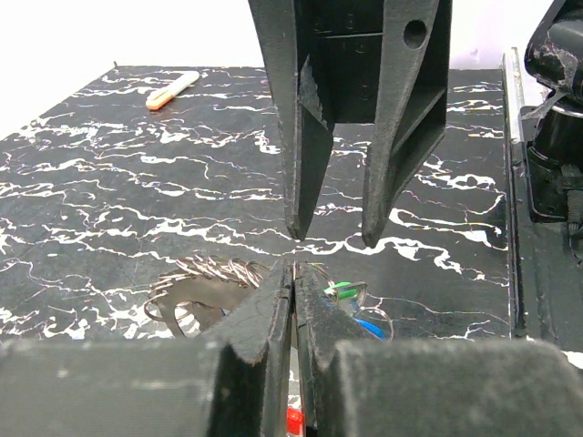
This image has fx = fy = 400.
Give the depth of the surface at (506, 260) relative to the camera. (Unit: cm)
~31.1 cm

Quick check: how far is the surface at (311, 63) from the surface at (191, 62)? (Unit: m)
~0.680 m

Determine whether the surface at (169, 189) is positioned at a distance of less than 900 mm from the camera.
Yes

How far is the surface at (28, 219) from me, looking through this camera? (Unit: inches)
~17.4 in

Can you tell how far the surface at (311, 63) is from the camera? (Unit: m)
~0.167 m

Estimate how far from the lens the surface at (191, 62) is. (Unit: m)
~0.771 m

